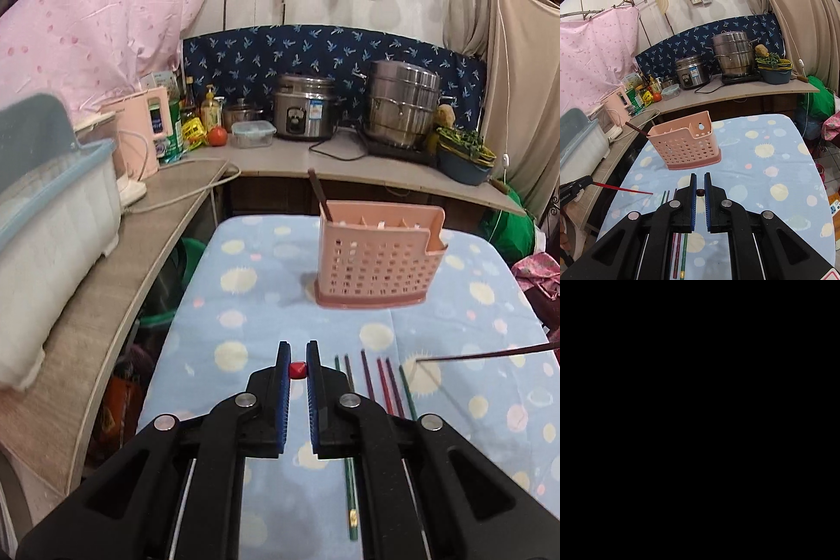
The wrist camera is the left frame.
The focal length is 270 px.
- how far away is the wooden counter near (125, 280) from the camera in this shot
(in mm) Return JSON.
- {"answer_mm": 349}
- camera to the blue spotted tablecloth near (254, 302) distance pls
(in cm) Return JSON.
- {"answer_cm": 40.7}
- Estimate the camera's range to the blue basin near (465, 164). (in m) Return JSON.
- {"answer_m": 0.668}
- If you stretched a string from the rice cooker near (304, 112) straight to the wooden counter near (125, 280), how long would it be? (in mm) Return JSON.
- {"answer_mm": 818}
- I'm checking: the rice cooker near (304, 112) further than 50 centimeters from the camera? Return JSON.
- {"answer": true}
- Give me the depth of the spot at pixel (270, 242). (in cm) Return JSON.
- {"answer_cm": 51.5}
